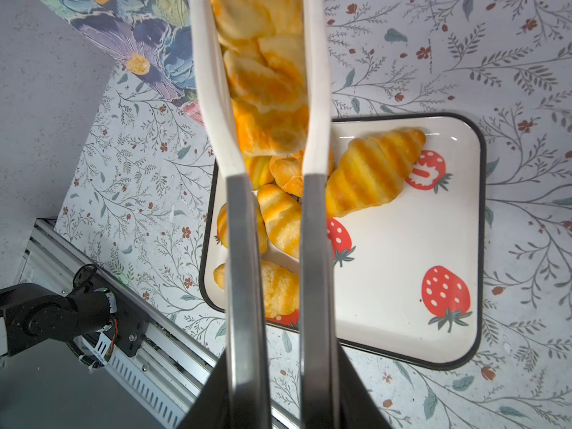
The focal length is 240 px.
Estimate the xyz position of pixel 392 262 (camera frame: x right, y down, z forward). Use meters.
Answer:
(0.128, 0.054, 0.292)

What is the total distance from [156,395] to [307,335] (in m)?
0.455

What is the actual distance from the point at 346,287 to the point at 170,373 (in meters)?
0.309

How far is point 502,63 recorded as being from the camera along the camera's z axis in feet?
0.911

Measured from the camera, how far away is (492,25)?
0.285 metres

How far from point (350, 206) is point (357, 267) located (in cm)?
7.4

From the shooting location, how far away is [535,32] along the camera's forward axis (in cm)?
27.0

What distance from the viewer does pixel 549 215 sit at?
0.249 metres

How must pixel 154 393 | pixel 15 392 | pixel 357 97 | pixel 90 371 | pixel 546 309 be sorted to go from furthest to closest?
pixel 15 392
pixel 90 371
pixel 154 393
pixel 357 97
pixel 546 309

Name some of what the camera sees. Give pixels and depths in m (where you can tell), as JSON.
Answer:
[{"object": "strawberry tray", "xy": [408, 241], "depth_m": 0.288}, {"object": "long braided loaf", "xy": [266, 93]}]

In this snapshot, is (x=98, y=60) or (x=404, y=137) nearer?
(x=404, y=137)

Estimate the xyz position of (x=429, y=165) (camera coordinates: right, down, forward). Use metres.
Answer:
(0.173, -0.055, 0.289)

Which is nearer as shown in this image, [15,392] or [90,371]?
[90,371]

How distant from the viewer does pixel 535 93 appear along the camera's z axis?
0.264 meters

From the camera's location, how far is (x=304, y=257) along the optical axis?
6.6 cm

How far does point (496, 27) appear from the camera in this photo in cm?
28.4

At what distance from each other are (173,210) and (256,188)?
0.176 m

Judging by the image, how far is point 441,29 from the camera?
30.5cm
